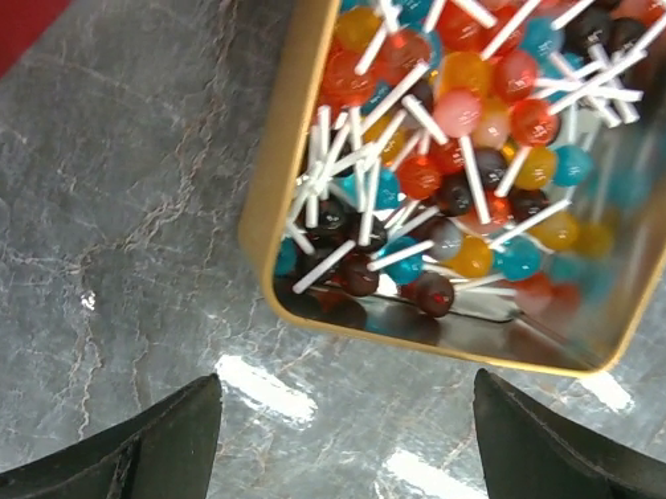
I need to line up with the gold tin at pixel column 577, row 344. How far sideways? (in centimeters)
7.7 centimeters right
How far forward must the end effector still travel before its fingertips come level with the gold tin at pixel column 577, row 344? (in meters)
0.022 meters
